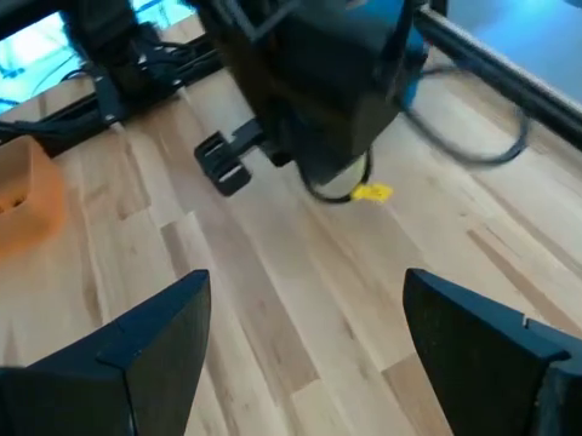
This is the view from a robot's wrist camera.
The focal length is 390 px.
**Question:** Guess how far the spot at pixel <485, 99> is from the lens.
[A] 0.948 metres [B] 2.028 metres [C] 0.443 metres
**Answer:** [C]

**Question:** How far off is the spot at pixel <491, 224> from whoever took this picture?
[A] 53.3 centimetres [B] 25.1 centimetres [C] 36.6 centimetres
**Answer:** [C]

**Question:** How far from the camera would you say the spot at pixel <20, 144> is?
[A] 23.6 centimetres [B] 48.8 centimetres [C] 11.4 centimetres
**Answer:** [B]

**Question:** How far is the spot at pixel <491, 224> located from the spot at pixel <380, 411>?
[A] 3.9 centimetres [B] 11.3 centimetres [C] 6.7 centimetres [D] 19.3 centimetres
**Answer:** [D]

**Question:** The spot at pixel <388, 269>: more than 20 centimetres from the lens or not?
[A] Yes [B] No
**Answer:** [A]

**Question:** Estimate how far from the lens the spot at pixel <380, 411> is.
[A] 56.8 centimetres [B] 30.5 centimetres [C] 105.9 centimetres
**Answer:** [B]

